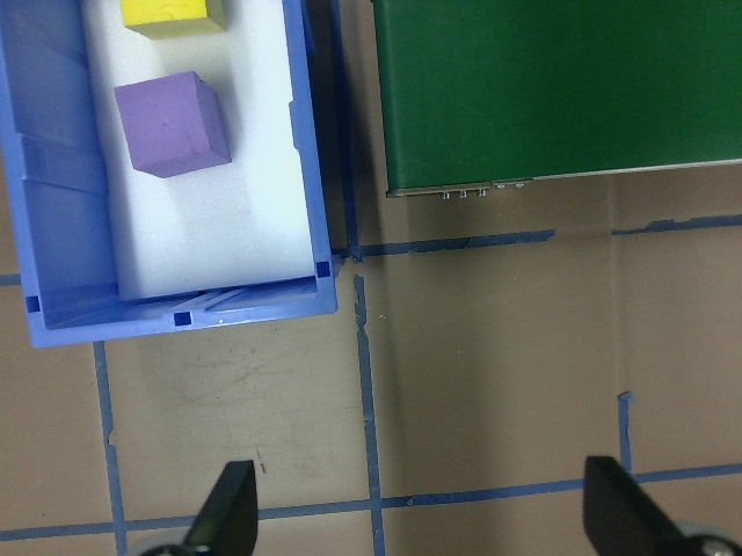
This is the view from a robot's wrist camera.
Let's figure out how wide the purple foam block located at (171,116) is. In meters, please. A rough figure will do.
0.07
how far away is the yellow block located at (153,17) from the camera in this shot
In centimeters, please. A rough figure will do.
39
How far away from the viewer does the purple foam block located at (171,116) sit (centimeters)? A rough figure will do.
39
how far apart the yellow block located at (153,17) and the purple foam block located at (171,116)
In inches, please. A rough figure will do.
3
